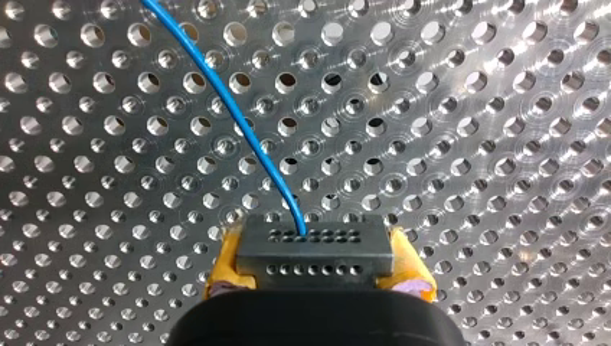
(1) Checking: how far is the spot at pixel (x=130, y=157) from the dark grey connector at pixel (x=314, y=250)?
(1) 0.281 meters
(2) 0.132 meters
(3) 0.062 meters
Solution: (2)
(2) Based on this photo, what's the distance between the spot at pixel (x=42, y=306) and the spot at pixel (x=176, y=175)?
(1) 1.073 meters
(2) 0.266 meters
(3) 0.132 meters
(4) 0.534 meters
Solution: (3)
(3) Between the dark grey connector at pixel (x=314, y=250) and the spot at pixel (x=42, y=306), how much farther out is the latter?
(1) 0.238 meters
(2) 0.147 meters
Solution: (2)
